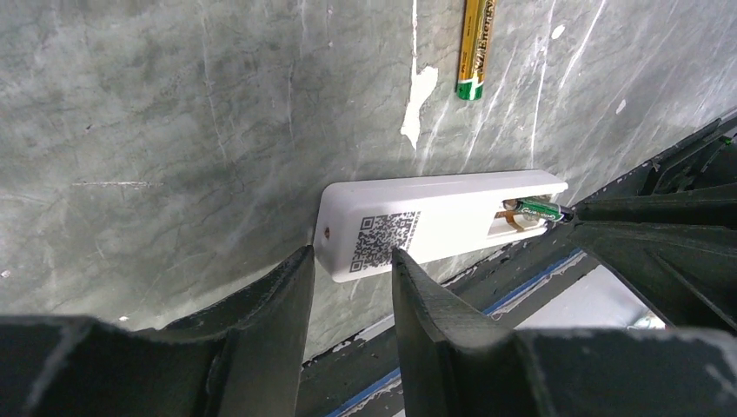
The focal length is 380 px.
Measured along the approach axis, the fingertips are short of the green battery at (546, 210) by 0.047 m.
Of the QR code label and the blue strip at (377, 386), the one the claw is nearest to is the QR code label.
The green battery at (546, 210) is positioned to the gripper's right.
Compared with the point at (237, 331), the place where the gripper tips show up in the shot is higher.
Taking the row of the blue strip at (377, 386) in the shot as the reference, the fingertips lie above it.
